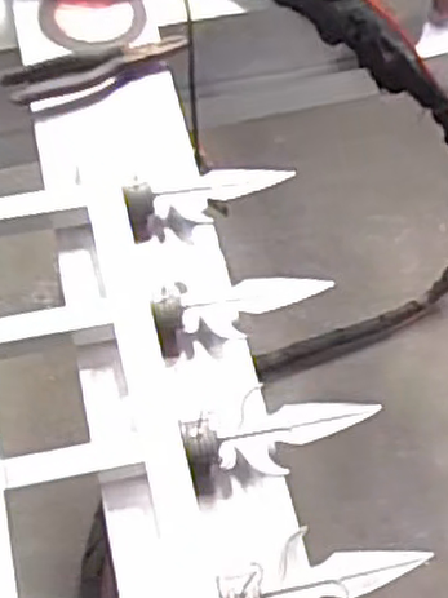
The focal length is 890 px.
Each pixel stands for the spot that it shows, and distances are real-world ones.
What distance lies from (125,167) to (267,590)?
0.602 meters

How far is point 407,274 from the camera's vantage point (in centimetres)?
172.4

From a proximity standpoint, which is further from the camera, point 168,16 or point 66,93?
point 168,16

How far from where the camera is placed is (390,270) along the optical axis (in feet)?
5.660

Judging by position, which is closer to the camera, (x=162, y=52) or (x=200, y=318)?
(x=200, y=318)

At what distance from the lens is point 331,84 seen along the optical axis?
1.276 meters

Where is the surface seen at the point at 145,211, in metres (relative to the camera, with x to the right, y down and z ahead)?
(-0.075, -0.081, 0.879)

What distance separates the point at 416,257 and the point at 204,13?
0.744m

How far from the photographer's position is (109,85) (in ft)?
3.408

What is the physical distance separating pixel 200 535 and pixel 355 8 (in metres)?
0.789

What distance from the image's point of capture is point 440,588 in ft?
4.272

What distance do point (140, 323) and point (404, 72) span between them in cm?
66.4

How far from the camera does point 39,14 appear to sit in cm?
105.6

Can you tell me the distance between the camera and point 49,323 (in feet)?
2.577

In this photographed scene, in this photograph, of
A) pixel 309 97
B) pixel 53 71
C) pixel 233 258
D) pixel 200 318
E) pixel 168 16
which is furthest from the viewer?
pixel 233 258

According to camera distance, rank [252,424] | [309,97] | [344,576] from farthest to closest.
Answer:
[309,97] > [252,424] > [344,576]

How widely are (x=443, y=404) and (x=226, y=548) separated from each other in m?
0.961

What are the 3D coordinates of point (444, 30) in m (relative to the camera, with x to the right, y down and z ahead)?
(0.304, -0.363, 1.297)

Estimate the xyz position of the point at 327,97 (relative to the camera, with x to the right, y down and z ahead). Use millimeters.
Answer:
(144, -274, 1297)

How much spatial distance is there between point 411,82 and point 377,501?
64.7 centimetres

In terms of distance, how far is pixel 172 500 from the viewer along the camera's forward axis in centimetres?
68.5

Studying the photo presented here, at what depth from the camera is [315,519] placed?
1.436 metres

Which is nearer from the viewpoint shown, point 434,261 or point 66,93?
point 66,93
